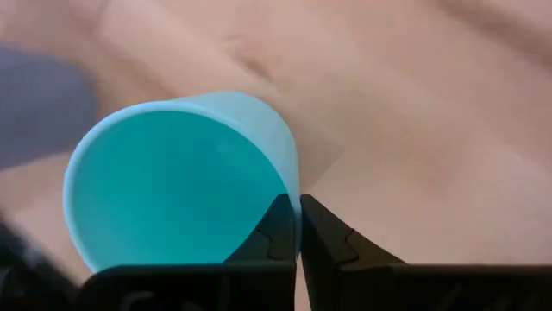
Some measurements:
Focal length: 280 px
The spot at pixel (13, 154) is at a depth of 24.2 centimetres.
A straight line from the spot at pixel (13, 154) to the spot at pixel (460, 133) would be 34.3 centimetres long.
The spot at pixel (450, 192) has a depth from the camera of 16.2 centimetres.
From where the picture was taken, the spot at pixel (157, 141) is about 13.2 centimetres away.
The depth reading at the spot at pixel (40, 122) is 22.8 centimetres.
